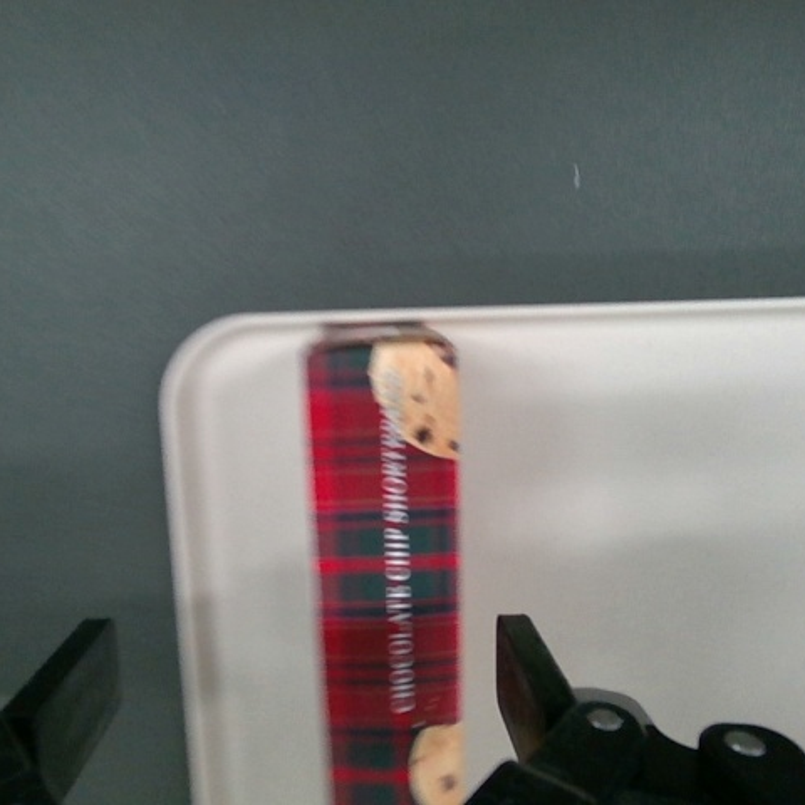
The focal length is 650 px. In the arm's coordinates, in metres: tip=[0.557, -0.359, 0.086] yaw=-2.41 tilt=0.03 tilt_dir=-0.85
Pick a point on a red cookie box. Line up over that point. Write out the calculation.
Red cookie box: pixel (384, 572)
Going straight down, the gripper lands at: (301, 619)
Gap right in the image ≈ 0.020 m
Gap up in the image ≈ 0.014 m
Image right, in the arm's axes = (cos(yaw), sin(yaw)) = (cos(-2.41), sin(-2.41)) = (-0.744, -0.668)
Image up, in the arm's axes = (-sin(yaw), cos(yaw)) = (0.668, -0.744)
Move = gap right * image right + gap up * image up = 0.020 * (-0.744, -0.668) + 0.014 * (0.668, -0.744) = (-0.006, -0.024) m
Target = tip + move = (0.557, -0.359) + (-0.006, -0.024) = (0.551, -0.383) m
Length of the move = sqrt((-0.006)^2 + (-0.024)^2) = 0.025 m
Already lined up (within 0.02 m)? 0.025 >= 0.02, so no
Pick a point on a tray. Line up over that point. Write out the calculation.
Tray: pixel (681, 503)
Going straight down, the gripper lands at: (301, 619)
Gap right in the image ≈ 0.135 m
Gap up in the image ≈ 0.007 m
Image right, in the arm's axes = (cos(yaw), sin(yaw)) = (cos(-2.41), sin(-2.41)) = (-0.744, -0.668)
Image up, in the arm's axes = (-sin(yaw), cos(yaw)) = (0.668, -0.744)
Move = gap right * image right + gap up * image up = 0.135 * (-0.744, -0.668) + 0.007 * (0.668, -0.744) = (-0.096, -0.095) m
Target = tip + move = (0.557, -0.359) + (-0.096, -0.095) = (0.461, -0.454) m
Length of the move = sqrt((-0.096)^2 + (-0.095)^2) = 0.135 m
Already lined up (within 0.02 m)? 0.135 >= 0.02, so no
